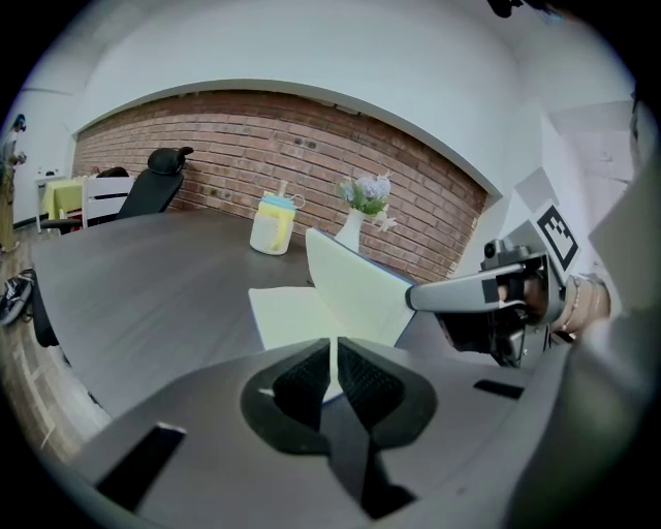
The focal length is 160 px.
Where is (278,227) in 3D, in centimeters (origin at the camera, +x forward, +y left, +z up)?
(37.2, 13.3, 9.0)

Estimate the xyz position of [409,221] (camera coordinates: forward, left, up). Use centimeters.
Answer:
(76.7, -41.6, 22.6)

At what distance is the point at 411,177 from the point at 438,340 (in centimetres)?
75.3

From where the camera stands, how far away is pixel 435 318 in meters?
0.418

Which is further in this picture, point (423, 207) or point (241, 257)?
point (423, 207)

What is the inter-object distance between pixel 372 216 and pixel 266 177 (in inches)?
22.78

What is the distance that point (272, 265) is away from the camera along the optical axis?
1.282ft

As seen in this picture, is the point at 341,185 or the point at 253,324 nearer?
the point at 253,324

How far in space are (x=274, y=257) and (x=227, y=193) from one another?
0.590 meters

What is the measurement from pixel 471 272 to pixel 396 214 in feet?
1.910

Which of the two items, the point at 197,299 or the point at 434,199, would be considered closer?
the point at 197,299

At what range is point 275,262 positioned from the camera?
1.340 ft

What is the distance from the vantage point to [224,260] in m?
0.320

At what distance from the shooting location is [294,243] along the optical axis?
634mm

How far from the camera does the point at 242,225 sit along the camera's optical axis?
613 millimetres

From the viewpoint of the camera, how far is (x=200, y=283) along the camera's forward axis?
0.226 m

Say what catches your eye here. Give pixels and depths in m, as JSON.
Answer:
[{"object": "brick wall", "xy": [310, 154], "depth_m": 0.657}, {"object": "pale page", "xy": [288, 314], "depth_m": 0.237}]

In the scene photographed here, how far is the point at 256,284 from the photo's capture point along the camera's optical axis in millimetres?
290
